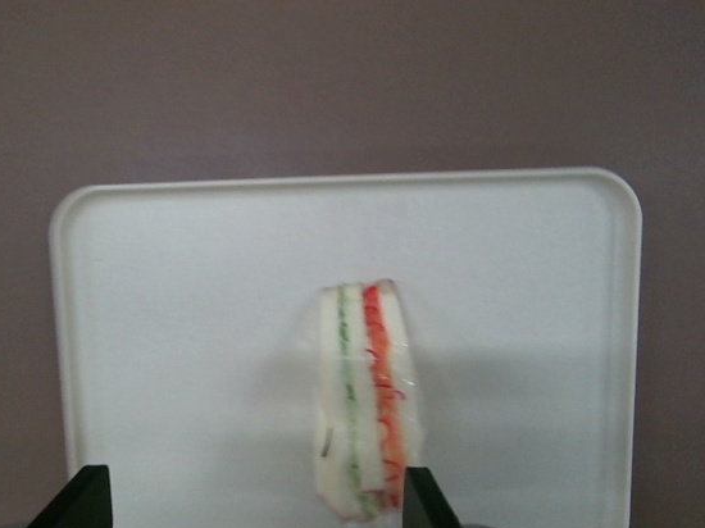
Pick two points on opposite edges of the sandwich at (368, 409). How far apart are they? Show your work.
Actual span ≈ 14.2 cm
Endpoints: (366, 284), (370, 519)
Apparent span = √((370 − 366)² + (519 − 284)²) = 235 px
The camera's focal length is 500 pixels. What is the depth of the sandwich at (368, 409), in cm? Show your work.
Depth = focal length × actual span / apparent span = 500 × 14.2 / 235 = 30.2 cm
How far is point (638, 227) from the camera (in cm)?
31.4
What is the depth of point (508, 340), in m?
0.328
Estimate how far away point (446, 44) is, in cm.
31.3
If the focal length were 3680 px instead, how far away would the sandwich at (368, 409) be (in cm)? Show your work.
Depth = focal length × actual span / apparent span = 3680 × 14.2 / 235 = 222.4 cm
